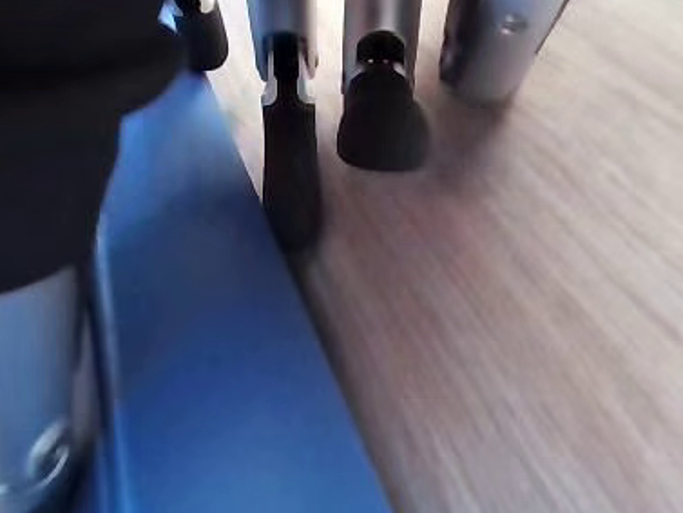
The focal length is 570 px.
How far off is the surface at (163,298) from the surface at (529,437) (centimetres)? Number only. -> 7
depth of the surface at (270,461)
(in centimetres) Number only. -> 9
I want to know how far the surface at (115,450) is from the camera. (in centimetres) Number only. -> 8
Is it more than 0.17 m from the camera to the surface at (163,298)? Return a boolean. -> False
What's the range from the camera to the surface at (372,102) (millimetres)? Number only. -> 143
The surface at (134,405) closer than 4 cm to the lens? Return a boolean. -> False
